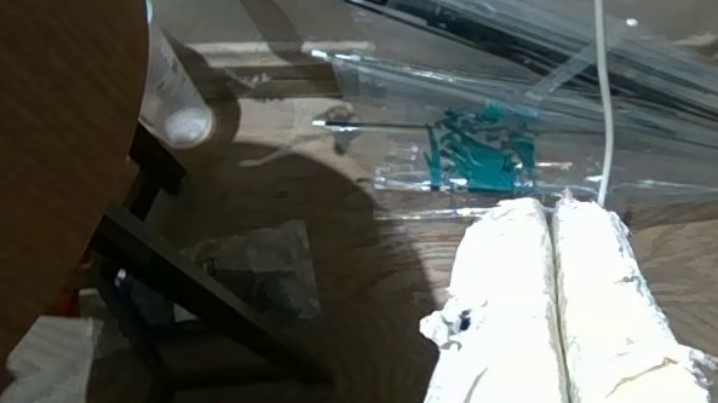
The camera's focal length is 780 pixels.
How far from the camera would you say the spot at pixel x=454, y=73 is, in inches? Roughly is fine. Looks like 27 inches.
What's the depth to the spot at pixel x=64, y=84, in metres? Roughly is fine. The depth is 0.31 metres.
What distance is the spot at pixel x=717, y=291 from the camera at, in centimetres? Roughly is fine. About 69 centimetres from the camera.
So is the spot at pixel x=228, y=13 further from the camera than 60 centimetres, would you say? yes
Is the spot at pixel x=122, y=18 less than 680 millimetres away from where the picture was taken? yes
